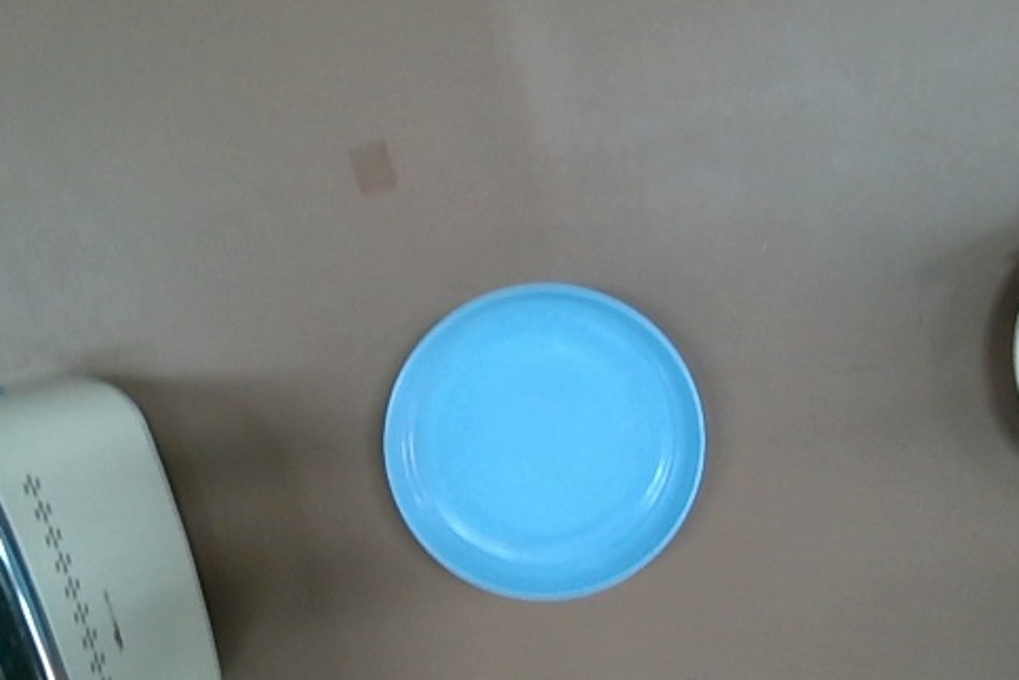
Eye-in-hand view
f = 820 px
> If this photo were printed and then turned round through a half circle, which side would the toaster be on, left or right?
Right.
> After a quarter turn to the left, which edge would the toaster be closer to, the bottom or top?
Bottom.
